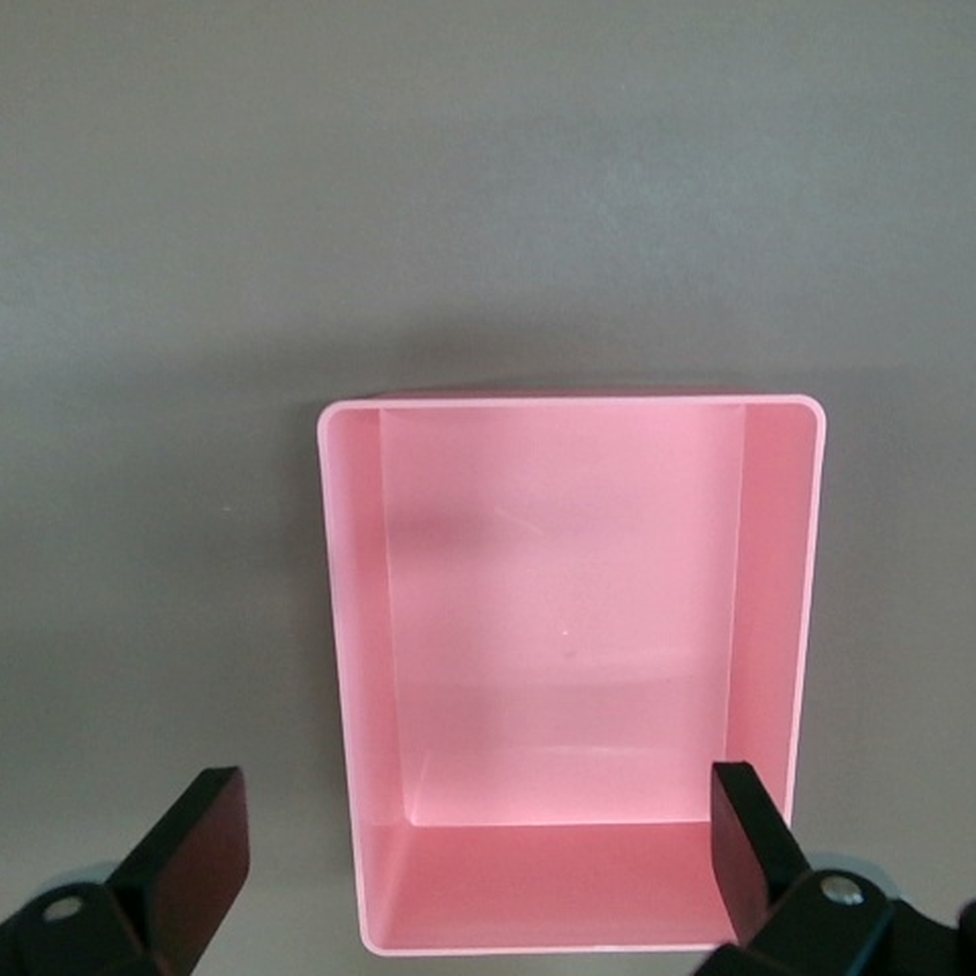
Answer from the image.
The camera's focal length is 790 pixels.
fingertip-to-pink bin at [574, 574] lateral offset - Right 4.1 cm.
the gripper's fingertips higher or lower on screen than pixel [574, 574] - Lower.
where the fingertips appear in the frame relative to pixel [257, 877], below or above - Above.
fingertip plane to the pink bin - 33.1 cm.
